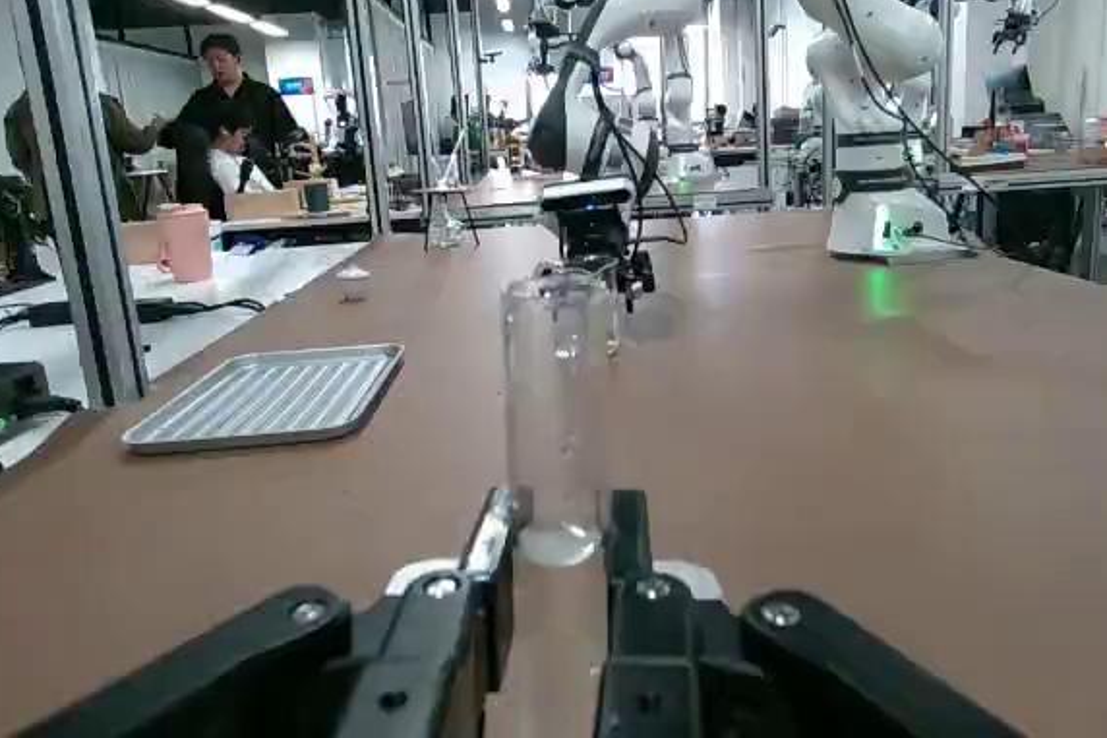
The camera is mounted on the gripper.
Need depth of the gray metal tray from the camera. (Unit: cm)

Approx. 72.1 centimeters

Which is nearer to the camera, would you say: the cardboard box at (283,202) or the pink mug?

The pink mug

